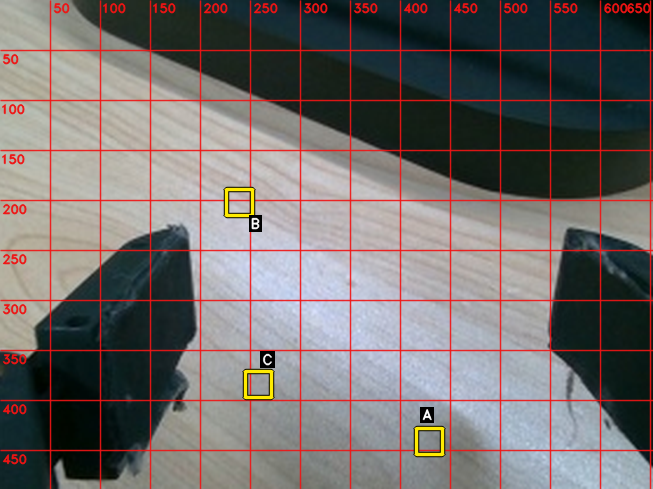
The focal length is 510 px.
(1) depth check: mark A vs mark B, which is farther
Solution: Probably mark B.
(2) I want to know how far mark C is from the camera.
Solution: Around 12.6 cm.
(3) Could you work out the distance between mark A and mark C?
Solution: Roughly 4.3 cm.
